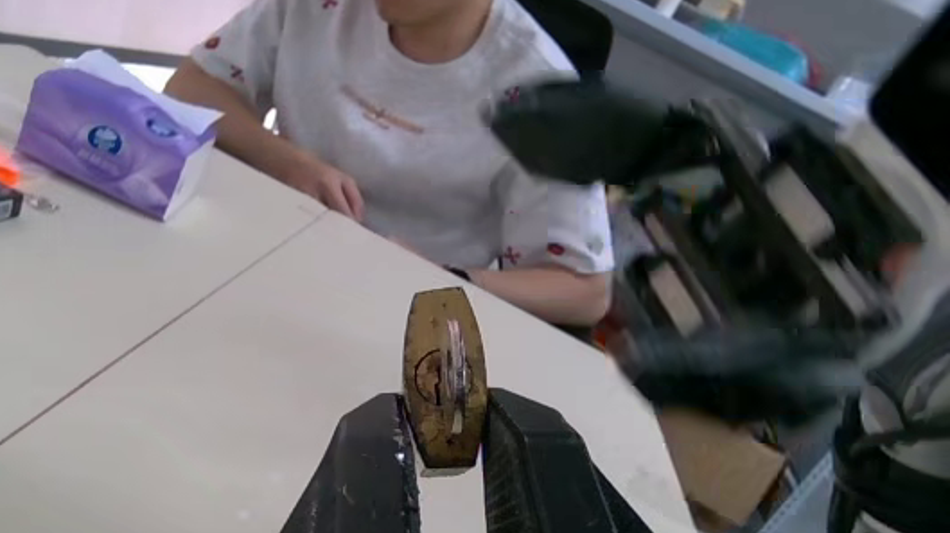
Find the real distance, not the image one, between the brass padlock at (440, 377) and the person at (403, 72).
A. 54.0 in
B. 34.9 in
B
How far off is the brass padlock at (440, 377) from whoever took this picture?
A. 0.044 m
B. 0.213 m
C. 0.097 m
C
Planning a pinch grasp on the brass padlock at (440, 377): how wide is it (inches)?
0.4 in
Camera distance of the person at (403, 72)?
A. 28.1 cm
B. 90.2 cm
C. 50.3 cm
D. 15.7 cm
B
